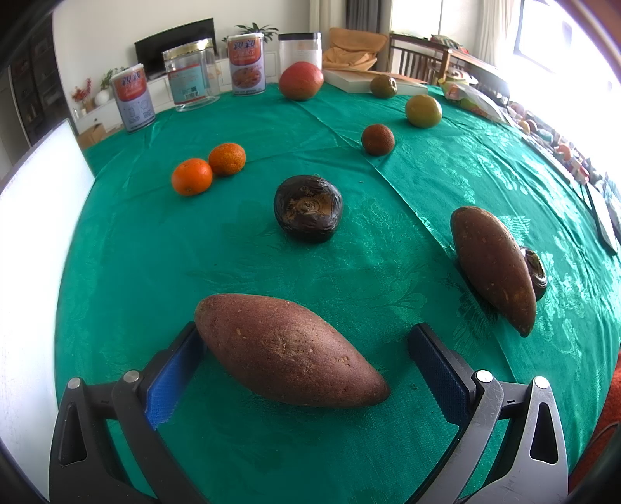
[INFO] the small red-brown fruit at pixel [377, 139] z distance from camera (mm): 194
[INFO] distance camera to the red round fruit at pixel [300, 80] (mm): 274
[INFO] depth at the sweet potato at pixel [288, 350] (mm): 75
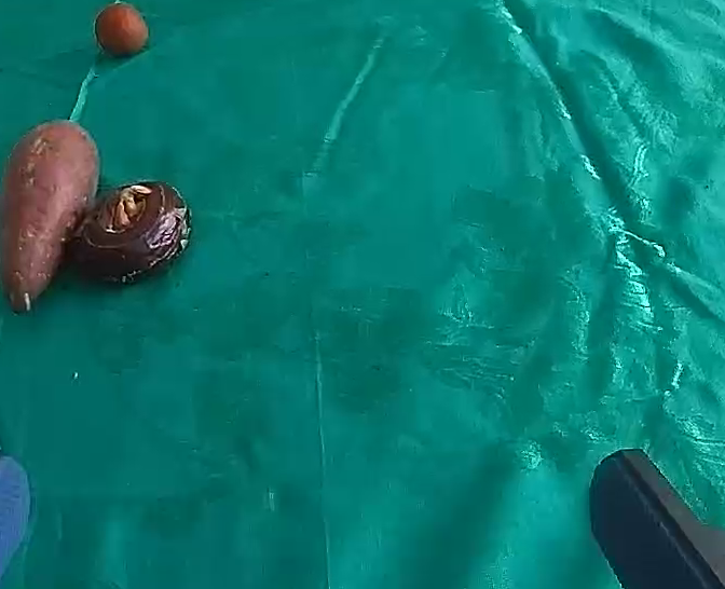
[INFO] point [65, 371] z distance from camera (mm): 210
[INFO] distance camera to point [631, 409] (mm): 183
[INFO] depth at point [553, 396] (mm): 189
